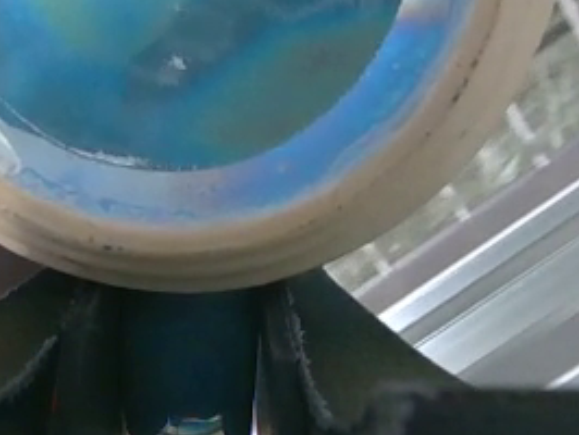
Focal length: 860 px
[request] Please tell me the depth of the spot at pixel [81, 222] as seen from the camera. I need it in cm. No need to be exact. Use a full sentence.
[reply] Relative to the camera, the spot at pixel [81, 222] sits at a depth of 9 cm.
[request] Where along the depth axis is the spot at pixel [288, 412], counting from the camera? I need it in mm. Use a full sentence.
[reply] The distance between the lens and the spot at pixel [288, 412] is 76 mm.
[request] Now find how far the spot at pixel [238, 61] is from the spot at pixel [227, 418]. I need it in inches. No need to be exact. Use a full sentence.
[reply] As the crow flies, the spot at pixel [227, 418] to the spot at pixel [238, 61] is 2 in.
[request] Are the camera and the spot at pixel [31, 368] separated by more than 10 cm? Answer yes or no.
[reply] No
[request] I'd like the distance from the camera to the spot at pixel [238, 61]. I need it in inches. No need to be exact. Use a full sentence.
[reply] From the viewpoint of this photo, the spot at pixel [238, 61] is 4 in away.
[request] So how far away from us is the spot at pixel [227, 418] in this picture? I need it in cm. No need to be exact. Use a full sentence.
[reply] The estimated depth of the spot at pixel [227, 418] from the camera is 11 cm.
